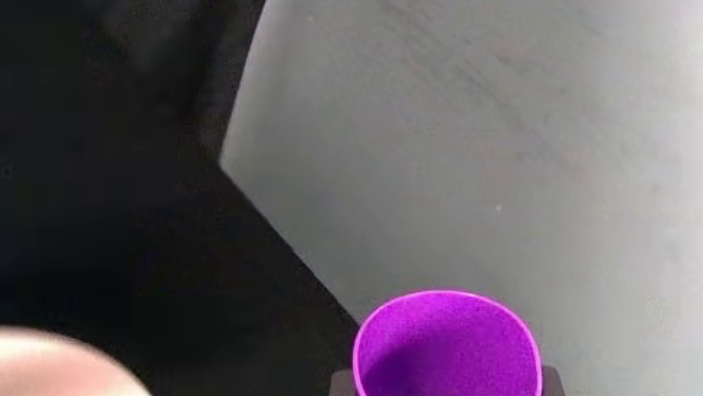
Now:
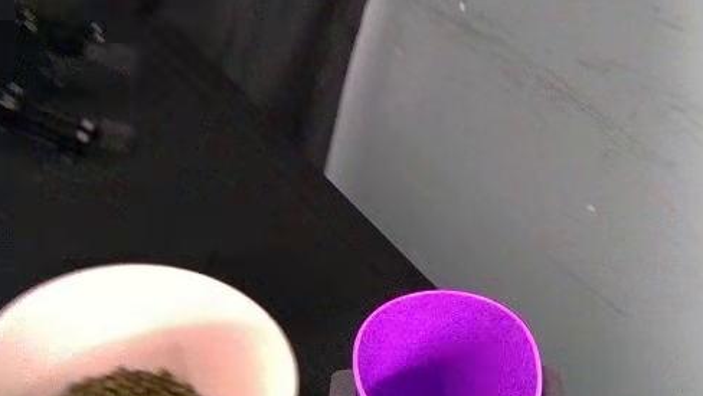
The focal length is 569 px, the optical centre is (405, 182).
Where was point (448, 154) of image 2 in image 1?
[356, 137]
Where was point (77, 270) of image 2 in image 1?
out of view
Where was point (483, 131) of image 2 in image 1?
[394, 117]
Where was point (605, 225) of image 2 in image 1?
[511, 224]
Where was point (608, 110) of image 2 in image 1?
[523, 109]
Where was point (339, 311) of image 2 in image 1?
[235, 337]
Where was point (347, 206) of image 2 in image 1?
[247, 207]
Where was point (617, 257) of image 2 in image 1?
[520, 256]
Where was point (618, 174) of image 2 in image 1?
[528, 175]
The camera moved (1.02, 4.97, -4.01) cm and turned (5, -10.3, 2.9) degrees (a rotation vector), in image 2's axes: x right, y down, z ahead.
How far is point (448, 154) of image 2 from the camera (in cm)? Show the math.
Same point in image 1: (356, 137)
Lens distortion: small
Without the rotation = (356, 137) rotated by (-5, 10.3, -2.9) degrees = (458, 187)
Shift in y = 187 - 154 = 33 px
Pixels from centre = 187 - 182 = 5 px
Depth = (focal length * move down - pixels from centre * move ahead) / shift = (569 * 4.97 - 5 * (-4.01)) / 33 = (2827.93 - (-20.05)) / 33 = 2847.98 / 33 = 86.3 cm
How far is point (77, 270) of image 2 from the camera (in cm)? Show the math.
Same point in image 1: out of view, so can't triangulate
Estimated depth ~ 40.1 cm
